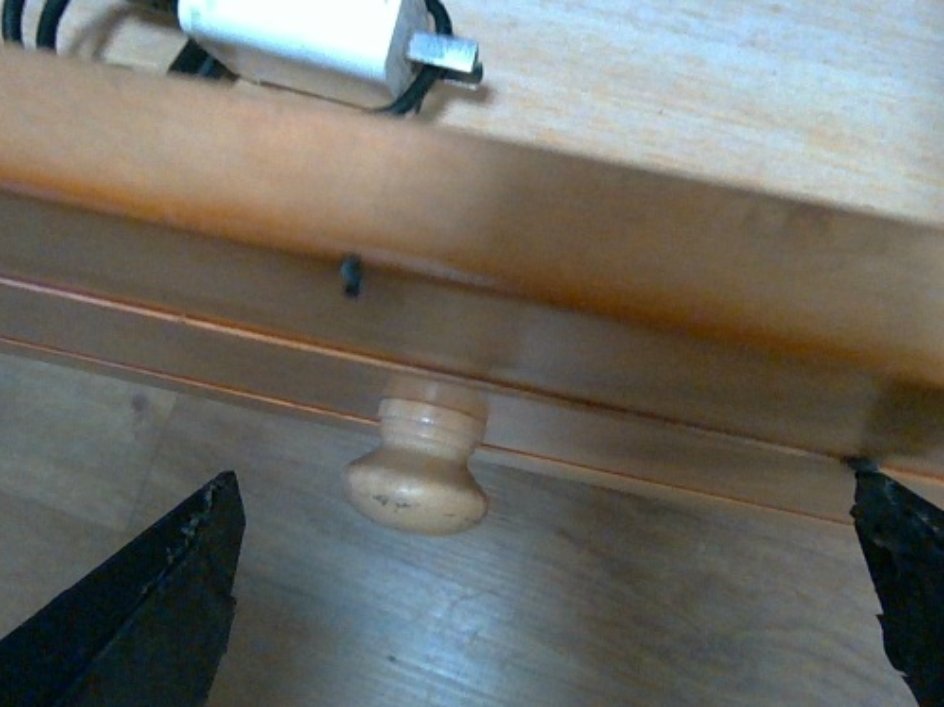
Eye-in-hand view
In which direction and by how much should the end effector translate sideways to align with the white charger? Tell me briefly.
Around 4.1 cm to the left.

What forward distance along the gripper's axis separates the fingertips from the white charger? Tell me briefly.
Something like 7.6 cm.

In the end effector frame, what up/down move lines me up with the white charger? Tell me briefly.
Target offset 4.3 cm up.

